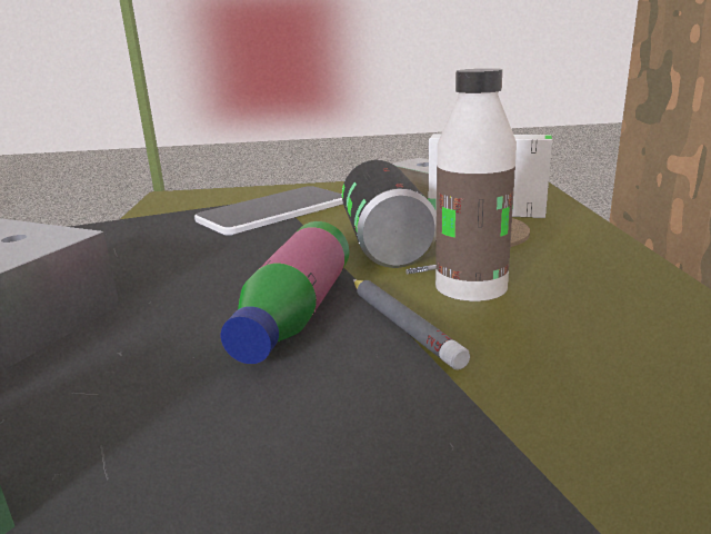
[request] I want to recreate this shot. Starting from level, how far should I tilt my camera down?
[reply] about 22 deg
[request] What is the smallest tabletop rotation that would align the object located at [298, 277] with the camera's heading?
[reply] about 15 deg
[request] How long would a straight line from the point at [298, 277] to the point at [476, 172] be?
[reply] about 13.4cm
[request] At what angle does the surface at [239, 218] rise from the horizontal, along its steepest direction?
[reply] about 1 deg
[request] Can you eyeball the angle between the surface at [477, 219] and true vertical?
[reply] about 0 deg
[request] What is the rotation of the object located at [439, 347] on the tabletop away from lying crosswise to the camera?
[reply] about 63 deg
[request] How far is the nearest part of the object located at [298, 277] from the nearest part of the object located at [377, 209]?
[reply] about 1.5cm
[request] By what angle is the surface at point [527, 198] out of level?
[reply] about 90 deg
